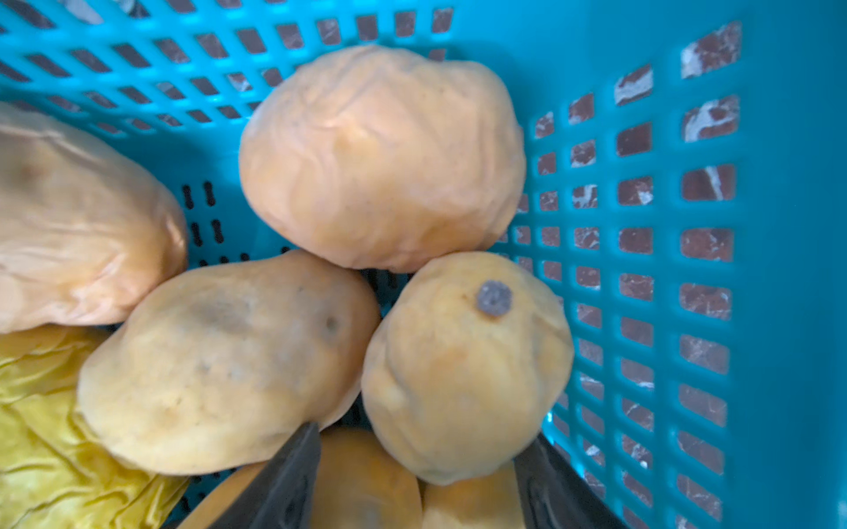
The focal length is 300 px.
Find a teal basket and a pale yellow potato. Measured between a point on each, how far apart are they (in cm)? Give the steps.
Teal basket: pixel (677, 225), depth ~ 6.9 cm
Pale yellow potato: pixel (92, 223), depth ~ 8.7 cm
Gap in the image plane ~ 15.6 cm
Depth gap = 8.7 - 6.9 = 1.8 cm
Distance = sqrt(gap in the image plane**2 + depth gap**2) = sqrt(15.6**2 + 1.8**2) = 15.7 cm
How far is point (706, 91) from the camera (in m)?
0.058
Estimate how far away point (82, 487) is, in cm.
9.7
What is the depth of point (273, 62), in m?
0.101
